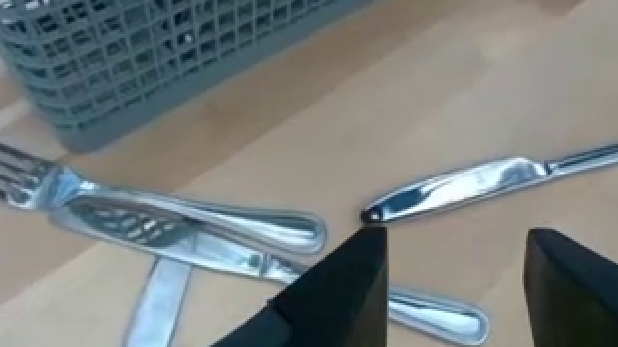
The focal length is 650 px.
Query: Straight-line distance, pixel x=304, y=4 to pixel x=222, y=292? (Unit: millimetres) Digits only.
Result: 164
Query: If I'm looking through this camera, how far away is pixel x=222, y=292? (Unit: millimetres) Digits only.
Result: 311
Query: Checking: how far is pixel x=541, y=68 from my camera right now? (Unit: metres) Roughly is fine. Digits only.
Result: 0.39
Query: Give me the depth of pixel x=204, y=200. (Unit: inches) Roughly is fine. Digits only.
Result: 13
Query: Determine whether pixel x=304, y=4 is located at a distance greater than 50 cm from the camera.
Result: no
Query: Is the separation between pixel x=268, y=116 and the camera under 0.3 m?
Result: no
